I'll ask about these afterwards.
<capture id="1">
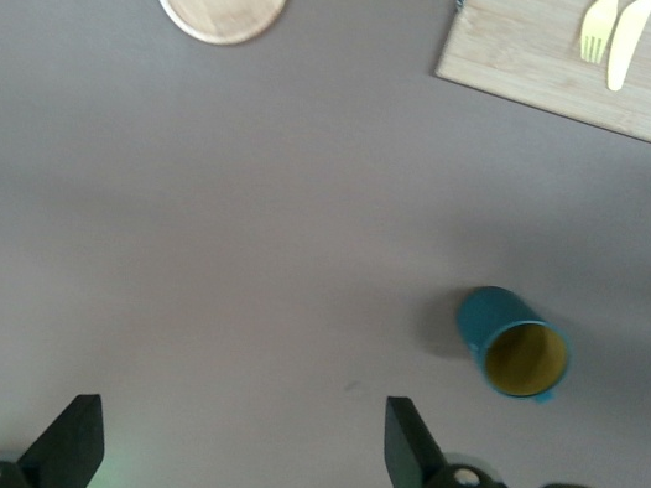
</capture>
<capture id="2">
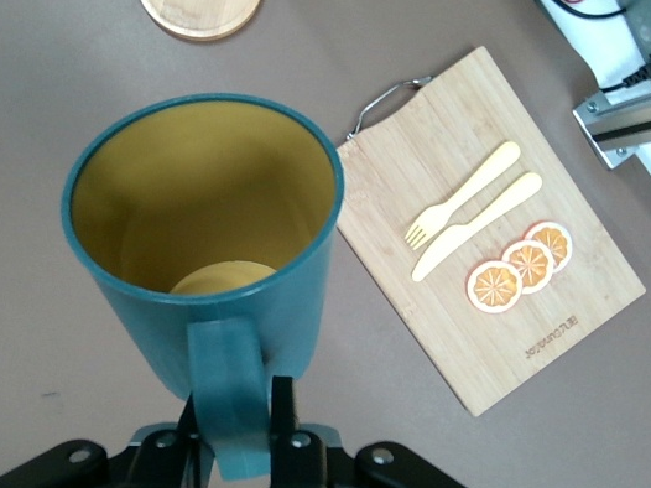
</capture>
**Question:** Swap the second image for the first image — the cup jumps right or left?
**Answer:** Right.

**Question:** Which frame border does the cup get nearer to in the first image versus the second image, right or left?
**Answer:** Right.

